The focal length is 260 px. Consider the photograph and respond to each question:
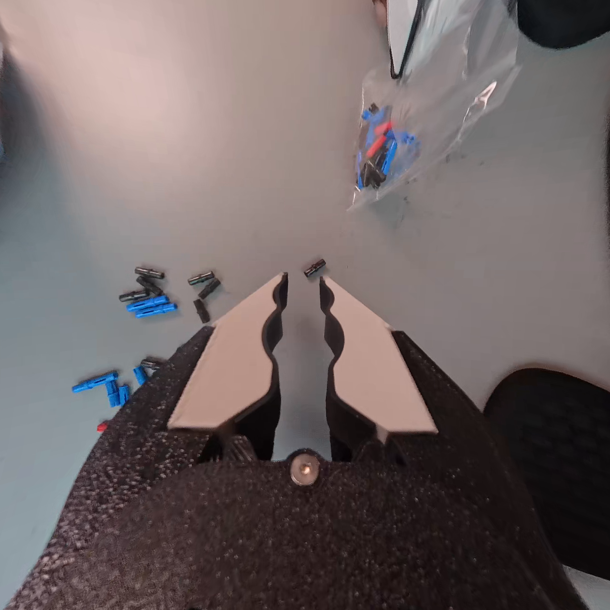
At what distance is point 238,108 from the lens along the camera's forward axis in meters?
0.175

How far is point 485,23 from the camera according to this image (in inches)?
3.64

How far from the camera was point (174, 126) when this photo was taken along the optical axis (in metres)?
0.169

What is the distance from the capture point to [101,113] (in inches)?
6.44

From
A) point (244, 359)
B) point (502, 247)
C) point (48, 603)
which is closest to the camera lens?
point (48, 603)

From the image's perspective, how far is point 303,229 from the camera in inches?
7.06

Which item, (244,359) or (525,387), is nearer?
(244,359)

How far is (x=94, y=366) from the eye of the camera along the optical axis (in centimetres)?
16.1

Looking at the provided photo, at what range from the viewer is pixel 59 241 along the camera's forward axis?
0.159 m

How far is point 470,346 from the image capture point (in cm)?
19.3

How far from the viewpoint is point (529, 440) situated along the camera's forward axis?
0.579ft

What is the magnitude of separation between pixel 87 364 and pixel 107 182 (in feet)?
0.381

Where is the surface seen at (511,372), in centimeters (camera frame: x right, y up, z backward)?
(15.8, -5.2, -19.7)

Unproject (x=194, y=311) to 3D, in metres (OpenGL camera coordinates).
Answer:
(-0.073, -0.005, -0.169)

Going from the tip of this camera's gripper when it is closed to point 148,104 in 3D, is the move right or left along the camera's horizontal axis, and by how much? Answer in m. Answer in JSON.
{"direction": "left", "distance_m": 0.103}

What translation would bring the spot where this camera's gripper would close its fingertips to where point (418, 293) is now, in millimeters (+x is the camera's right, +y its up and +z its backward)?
(84, -6, -36)

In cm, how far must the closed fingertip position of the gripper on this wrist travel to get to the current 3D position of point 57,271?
15.4

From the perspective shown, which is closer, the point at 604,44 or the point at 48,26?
the point at 48,26

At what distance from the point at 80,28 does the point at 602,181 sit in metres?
0.396

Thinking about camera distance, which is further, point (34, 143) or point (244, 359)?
point (34, 143)

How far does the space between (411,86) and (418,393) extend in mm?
175

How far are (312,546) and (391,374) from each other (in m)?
0.047

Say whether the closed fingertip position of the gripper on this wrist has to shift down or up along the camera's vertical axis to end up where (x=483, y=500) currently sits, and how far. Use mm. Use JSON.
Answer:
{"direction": "down", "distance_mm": 53}

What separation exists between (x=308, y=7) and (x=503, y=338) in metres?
0.281

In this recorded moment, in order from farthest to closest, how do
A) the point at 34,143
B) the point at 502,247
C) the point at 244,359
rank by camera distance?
the point at 502,247, the point at 34,143, the point at 244,359

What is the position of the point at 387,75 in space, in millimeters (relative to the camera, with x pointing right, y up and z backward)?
(61, 169, -188)

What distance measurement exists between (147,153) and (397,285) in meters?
0.192
